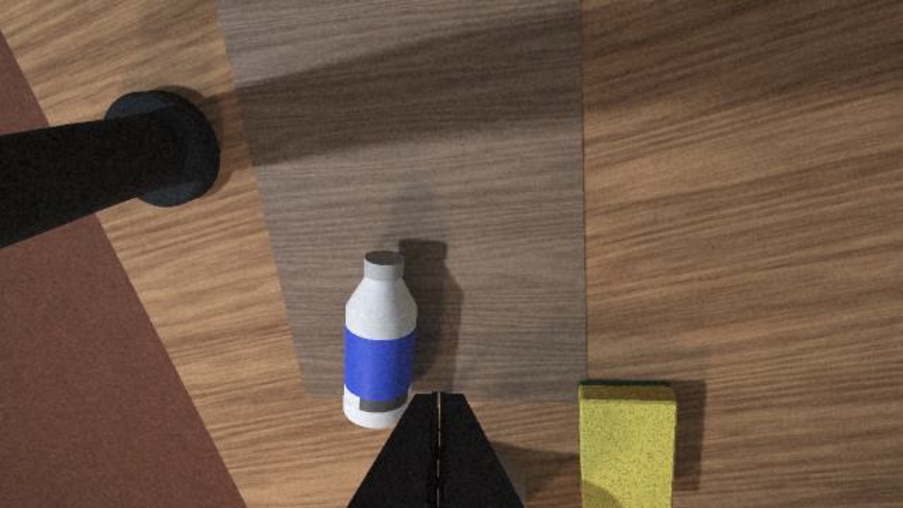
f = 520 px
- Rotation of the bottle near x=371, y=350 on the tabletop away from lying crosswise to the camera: 84°
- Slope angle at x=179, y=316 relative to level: 0°
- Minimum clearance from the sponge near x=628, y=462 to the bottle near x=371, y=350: 0.136m
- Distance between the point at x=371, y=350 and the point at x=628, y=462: 0.224m
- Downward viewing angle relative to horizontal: 67°
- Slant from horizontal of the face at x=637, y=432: 0°
